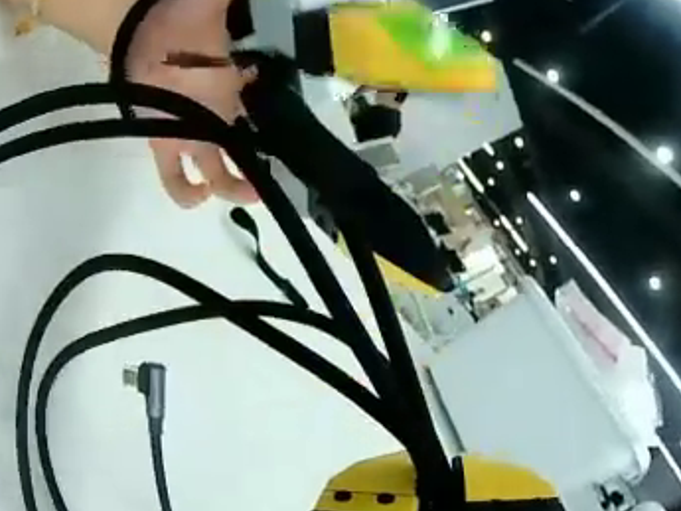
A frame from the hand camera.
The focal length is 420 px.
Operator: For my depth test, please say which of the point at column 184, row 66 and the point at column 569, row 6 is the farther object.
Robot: The point at column 569, row 6.
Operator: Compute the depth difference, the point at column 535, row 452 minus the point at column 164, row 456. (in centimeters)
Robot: Approx. 40.3cm.
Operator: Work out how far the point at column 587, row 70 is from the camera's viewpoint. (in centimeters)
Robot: Approx. 319.3cm.
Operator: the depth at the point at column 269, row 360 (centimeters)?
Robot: Approx. 32.6cm.
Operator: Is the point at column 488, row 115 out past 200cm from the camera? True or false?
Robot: True.
